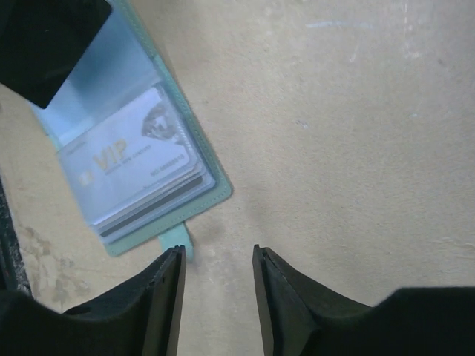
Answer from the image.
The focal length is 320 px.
the silvery credit card at (x=122, y=161) left-right offset relative to the gripper: 62 mm left
the silvery credit card at (x=122, y=161) forward distance from tips along the approach axis: 79 mm
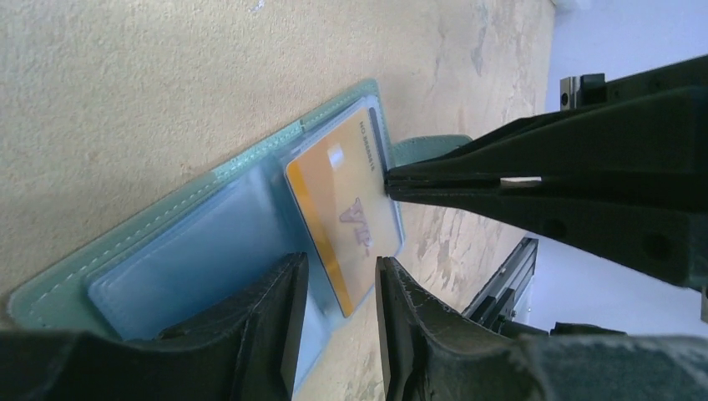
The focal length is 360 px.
the orange-yellow credit card left-right offset relative to the gripper: 3 mm left
the orange-yellow credit card forward distance from tips along the approach axis: 33 mm
